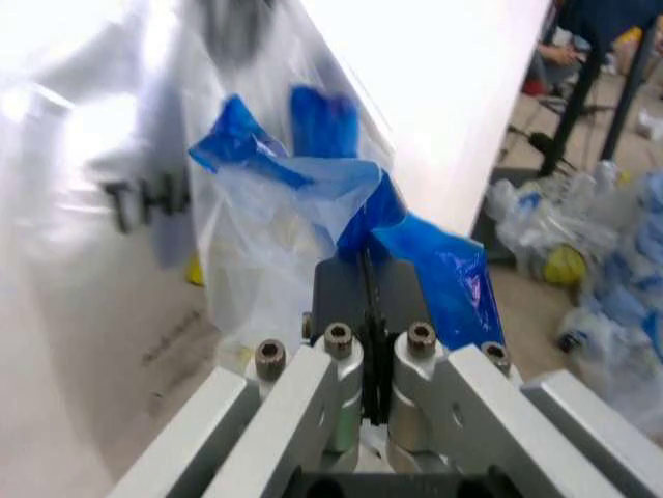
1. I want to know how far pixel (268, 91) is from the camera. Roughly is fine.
~30 centimeters
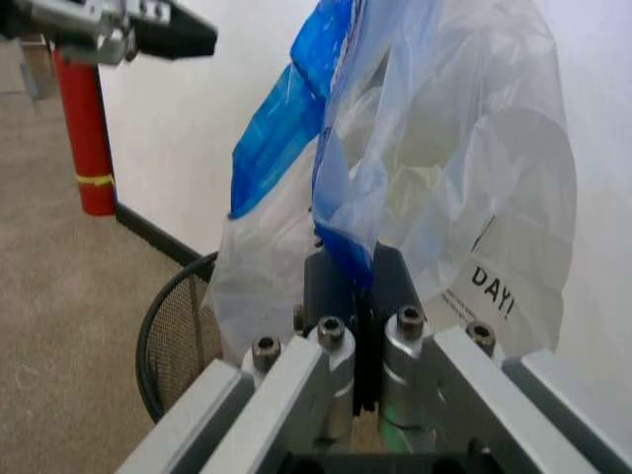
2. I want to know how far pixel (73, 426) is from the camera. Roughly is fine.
~54 centimeters
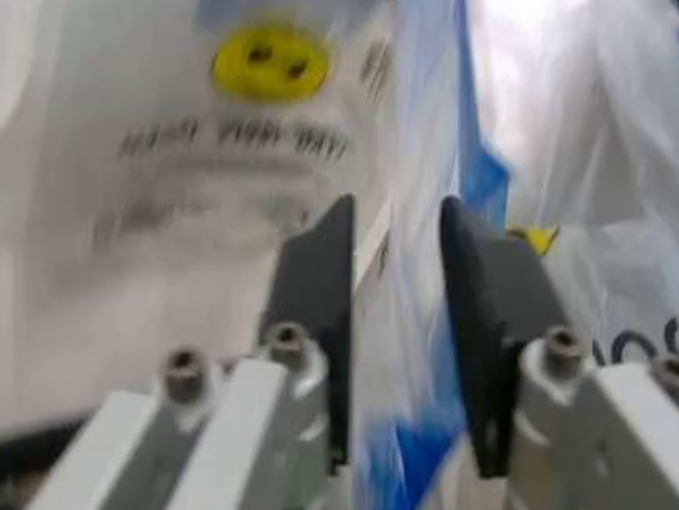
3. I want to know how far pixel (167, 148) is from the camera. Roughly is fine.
~38 centimeters
